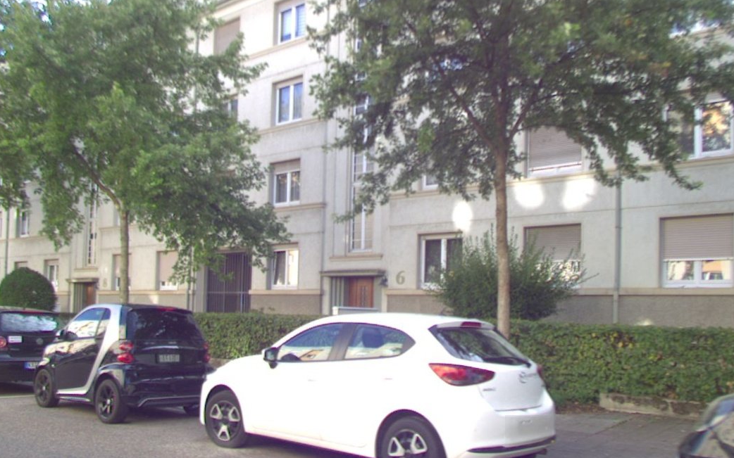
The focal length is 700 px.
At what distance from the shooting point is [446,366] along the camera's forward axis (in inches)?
222

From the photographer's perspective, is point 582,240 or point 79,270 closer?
point 582,240

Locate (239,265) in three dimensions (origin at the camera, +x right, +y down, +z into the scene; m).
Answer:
(-5.62, 1.57, 30.70)

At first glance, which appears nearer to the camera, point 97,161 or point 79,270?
point 97,161

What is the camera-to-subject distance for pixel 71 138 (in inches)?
684

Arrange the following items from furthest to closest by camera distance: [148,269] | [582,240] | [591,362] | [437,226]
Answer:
[148,269]
[437,226]
[582,240]
[591,362]

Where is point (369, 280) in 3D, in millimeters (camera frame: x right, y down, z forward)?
(73, 1688, 23710)

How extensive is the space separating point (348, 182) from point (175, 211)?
8552 mm

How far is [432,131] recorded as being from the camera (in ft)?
32.3

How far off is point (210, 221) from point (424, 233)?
6.97 m

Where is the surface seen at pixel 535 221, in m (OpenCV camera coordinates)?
(4.60, -0.17, 19.57)

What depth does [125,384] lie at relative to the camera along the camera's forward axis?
27.8 ft

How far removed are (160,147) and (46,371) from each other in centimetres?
670

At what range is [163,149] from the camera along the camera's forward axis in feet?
49.1

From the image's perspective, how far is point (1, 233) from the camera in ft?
133

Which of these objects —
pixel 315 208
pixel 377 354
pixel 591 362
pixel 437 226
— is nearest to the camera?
pixel 377 354

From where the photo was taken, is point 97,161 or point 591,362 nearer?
point 591,362

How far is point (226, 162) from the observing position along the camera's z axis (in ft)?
58.2

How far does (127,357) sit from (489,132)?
6951 mm

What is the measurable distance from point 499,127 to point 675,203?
28.6 ft

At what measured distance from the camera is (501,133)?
1180 centimetres

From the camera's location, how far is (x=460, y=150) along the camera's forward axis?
1294cm

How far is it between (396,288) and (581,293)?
5.99 meters
